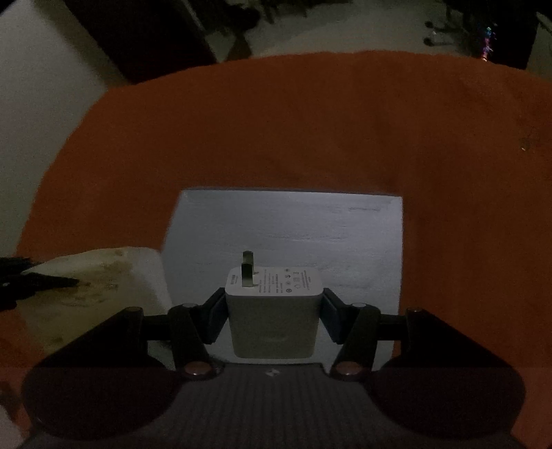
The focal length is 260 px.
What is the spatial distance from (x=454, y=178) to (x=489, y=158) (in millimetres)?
99

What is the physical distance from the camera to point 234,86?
22.88 inches

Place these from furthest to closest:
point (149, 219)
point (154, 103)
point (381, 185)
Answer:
point (154, 103) > point (149, 219) > point (381, 185)

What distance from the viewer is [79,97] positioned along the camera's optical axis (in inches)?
40.08

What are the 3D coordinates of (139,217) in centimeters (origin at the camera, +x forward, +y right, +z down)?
(51.7, -31.4, -4.6)

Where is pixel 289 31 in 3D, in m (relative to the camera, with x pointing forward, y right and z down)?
(1.921, 0.108, -2.034)

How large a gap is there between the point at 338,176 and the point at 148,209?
0.406 metres

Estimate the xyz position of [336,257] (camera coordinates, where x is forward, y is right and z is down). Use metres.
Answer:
(0.360, 0.082, 0.028)

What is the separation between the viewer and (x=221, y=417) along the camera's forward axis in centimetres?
4.4

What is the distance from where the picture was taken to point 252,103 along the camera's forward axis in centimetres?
53.3

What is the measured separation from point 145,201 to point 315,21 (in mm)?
2594

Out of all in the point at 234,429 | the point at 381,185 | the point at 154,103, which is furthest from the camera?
the point at 154,103

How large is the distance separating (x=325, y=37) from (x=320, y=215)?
7.319ft

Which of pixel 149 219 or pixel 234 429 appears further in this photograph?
pixel 149 219

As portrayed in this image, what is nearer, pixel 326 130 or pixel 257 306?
pixel 257 306

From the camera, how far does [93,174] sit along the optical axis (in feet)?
2.203

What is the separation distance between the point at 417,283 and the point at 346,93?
39.9cm

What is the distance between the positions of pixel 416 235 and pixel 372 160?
0.483ft

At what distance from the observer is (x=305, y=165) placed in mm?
434

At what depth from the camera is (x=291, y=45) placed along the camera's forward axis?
71.28 inches

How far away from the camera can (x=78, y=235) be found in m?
0.586

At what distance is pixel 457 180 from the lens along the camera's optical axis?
339 mm

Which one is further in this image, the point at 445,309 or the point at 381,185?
the point at 381,185
